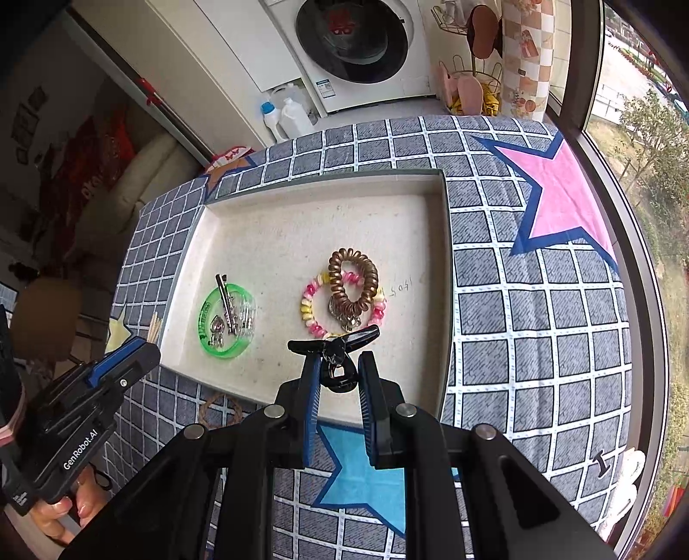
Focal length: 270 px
1. depth from camera for the spot at column 138, row 459
(Unit: inches)
That's 10.0 inches.
2. depth from camera for the spot at column 540, row 334
(Unit: inches)
That's 6.4 inches.
3. depth from camera for the spot at column 285, row 300
(Unit: inches)
That's 9.6 inches.
4. depth from camera for the spot at column 398, row 181
(Unit: inches)
That's 8.9 inches.
5. depth from camera for the spot at column 422, row 242
(Unit: inches)
That's 8.6 inches.
6. depth from camera for the spot at column 178, row 287
(Unit: inches)
That's 10.8 inches.
7. Estimate, in the real 3D scene, the distance from the spot at column 540, row 334 to the spot at column 138, row 459. (Unit: inches)
About 20.3 inches apart.
